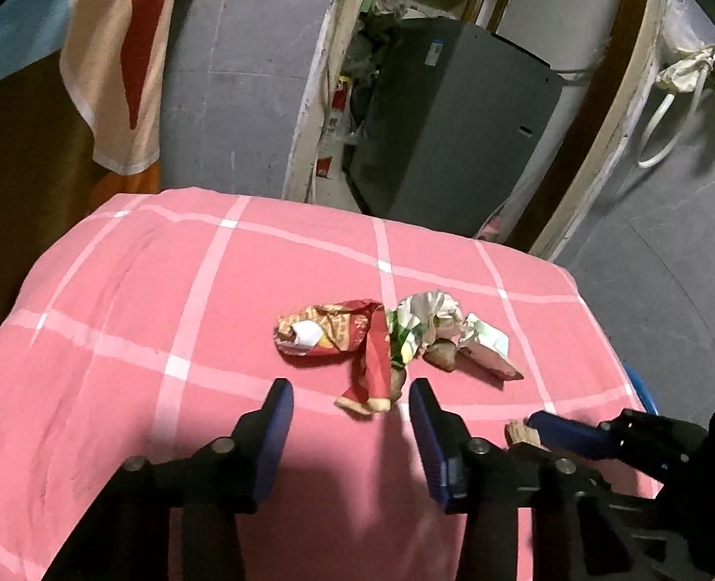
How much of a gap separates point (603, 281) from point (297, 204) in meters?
0.880

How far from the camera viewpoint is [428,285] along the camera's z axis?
0.690 feet

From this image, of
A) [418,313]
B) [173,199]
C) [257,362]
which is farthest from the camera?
[173,199]

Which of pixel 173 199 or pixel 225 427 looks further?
pixel 173 199

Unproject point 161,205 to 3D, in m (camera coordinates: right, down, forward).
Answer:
(-0.130, -0.059, 0.172)

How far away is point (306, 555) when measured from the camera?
7.7 cm

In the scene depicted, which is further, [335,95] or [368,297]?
[335,95]

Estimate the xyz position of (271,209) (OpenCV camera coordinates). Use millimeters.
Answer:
(-61, -58, 210)

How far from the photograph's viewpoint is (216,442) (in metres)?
0.072

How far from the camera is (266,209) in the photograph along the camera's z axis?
0.684 ft

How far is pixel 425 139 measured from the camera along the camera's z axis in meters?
0.847

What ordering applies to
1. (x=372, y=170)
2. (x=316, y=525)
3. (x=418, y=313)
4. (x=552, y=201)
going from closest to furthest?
(x=316, y=525) < (x=418, y=313) < (x=552, y=201) < (x=372, y=170)

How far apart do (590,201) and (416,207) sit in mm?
587

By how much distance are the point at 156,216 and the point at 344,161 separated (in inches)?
54.25

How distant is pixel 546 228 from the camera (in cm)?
76.4

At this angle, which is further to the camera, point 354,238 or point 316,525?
point 354,238

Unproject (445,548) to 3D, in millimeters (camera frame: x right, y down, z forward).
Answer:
(37, 104, 89)

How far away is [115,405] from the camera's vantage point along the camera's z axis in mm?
81

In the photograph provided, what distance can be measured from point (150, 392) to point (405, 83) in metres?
1.135

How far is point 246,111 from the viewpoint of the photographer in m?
0.409

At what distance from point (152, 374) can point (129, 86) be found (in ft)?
0.954

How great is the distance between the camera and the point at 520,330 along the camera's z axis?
0.688 ft

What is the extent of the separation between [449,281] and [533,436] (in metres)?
0.125
